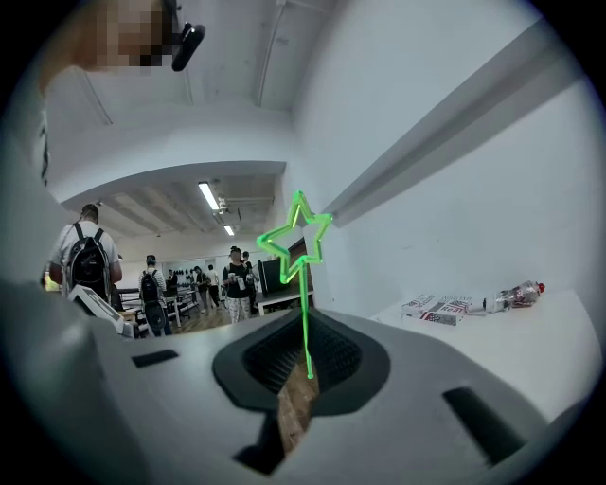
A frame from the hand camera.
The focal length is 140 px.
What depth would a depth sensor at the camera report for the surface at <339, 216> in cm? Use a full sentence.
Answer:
The estimated depth of the surface at <339, 216> from the camera is 122 cm.
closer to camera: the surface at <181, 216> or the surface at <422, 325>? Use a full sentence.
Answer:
Of the surface at <181, 216> and the surface at <422, 325>, nearest the camera position is the surface at <422, 325>.
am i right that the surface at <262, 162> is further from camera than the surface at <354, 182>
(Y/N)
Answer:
Y
